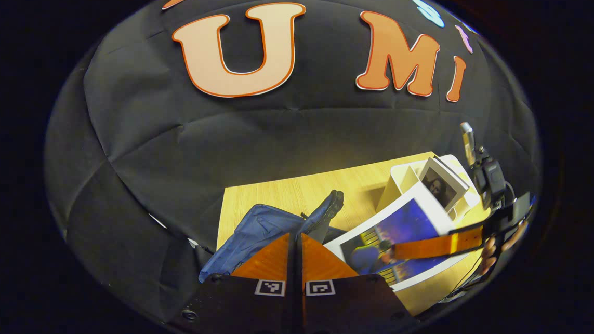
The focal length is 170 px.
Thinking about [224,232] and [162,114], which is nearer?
[162,114]

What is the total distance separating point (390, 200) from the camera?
17.22 inches

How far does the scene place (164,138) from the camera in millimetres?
381

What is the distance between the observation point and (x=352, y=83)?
392mm

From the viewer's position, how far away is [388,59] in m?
0.319

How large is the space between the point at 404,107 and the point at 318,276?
64.2cm

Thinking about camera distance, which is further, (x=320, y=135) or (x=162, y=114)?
(x=320, y=135)

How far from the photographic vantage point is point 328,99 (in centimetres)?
43.3

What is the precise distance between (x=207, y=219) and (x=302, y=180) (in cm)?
48.1

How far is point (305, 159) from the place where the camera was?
1.999 feet

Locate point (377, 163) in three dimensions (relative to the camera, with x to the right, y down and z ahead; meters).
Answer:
(0.370, -0.020, 0.708)

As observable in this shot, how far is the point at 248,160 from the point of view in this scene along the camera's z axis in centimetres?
56.5

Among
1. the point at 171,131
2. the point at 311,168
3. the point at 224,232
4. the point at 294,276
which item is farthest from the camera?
the point at 311,168

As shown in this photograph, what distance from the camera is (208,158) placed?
0.509 meters

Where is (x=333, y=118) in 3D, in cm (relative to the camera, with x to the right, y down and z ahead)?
(11.5, -17.2, 48.8)

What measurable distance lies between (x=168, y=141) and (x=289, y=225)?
1.493 feet

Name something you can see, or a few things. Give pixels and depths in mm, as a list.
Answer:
- blue schoolbag [255,230]: 372 mm
- rack [401,176]: 444 mm

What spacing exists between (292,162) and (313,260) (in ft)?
1.722
